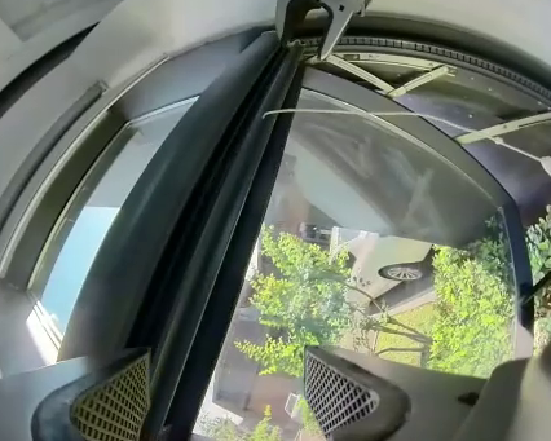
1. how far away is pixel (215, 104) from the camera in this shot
The estimated depth of pixel (215, 104) from the camera is 0.204 m.
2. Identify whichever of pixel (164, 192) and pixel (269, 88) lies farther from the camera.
Measured from the camera, the farther of pixel (164, 192) and pixel (269, 88) is pixel (269, 88).
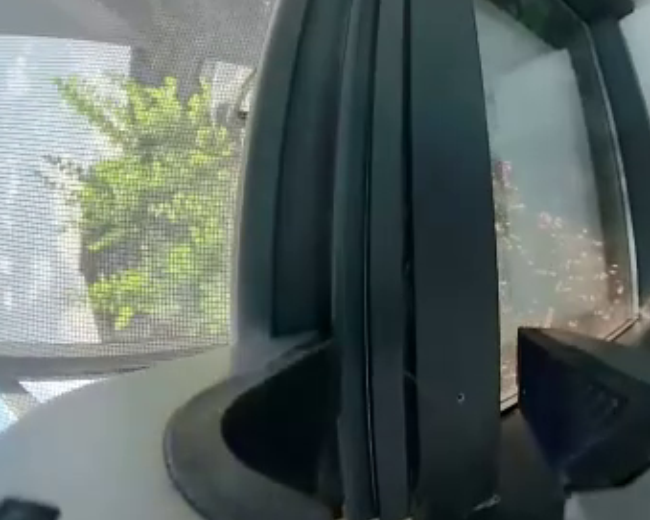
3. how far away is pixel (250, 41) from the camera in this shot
The estimated depth of pixel (250, 41) from the camera is 0.426 m.
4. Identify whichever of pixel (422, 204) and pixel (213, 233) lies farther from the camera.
Measured from the camera, the farther of pixel (422, 204) and pixel (213, 233) is pixel (213, 233).
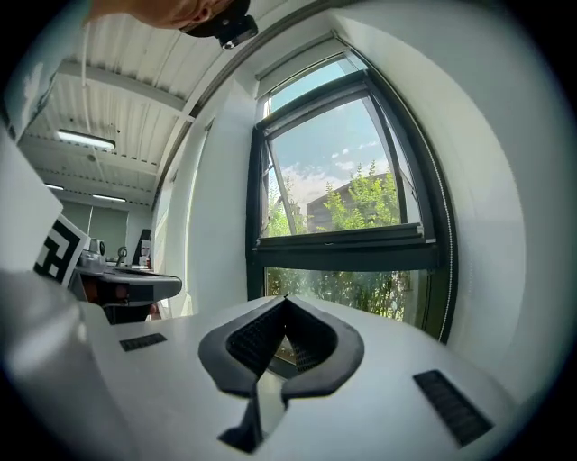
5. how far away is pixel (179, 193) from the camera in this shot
The estimated depth of pixel (179, 193) from the camera is 1.137 m.
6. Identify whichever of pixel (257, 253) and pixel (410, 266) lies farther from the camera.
Measured from the camera, the farther of pixel (257, 253) and pixel (410, 266) is pixel (257, 253).
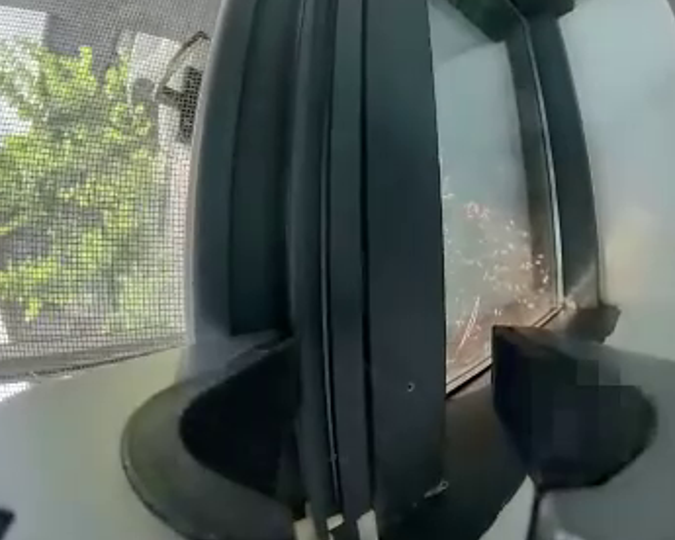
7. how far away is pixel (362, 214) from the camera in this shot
The estimated depth of pixel (362, 214) from the camera is 0.114 m.
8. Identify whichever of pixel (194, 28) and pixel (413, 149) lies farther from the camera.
Measured from the camera, the farther of pixel (194, 28) and pixel (413, 149) is pixel (194, 28).
